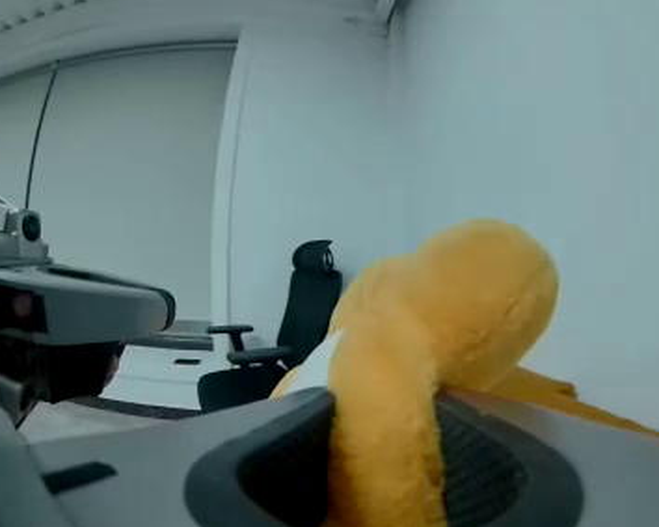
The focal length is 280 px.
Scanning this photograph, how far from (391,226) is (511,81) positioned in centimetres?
101.2

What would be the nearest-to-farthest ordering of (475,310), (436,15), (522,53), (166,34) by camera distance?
(475,310)
(522,53)
(436,15)
(166,34)

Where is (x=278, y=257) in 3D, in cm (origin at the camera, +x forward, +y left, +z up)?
(159.2, 28.8, 3.0)

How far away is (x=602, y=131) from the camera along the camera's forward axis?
318mm

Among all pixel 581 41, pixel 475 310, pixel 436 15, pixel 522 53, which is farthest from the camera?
pixel 436 15

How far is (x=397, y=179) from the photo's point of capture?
4.891 feet

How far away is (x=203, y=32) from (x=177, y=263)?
5.180 ft

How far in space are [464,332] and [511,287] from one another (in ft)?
0.091

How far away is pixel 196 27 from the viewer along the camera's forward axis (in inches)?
59.64

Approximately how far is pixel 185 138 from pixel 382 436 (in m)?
2.080

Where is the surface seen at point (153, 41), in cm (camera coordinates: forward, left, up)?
(161.9, 136.2, 157.6)

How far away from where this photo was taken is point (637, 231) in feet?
0.883

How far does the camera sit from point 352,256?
5.239 feet

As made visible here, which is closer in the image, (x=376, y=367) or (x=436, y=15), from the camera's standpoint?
(x=376, y=367)

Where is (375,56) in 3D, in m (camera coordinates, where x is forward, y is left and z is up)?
(1.571, -0.254, 1.357)

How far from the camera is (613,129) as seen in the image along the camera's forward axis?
0.294 metres

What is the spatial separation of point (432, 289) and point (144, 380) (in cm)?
202.1

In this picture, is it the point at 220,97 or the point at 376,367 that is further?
the point at 220,97

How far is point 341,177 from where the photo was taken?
158.3 centimetres

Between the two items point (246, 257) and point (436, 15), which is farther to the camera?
point (246, 257)

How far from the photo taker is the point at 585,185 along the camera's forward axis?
367 millimetres

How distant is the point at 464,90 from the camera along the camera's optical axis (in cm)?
79.0

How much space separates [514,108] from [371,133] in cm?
112.2
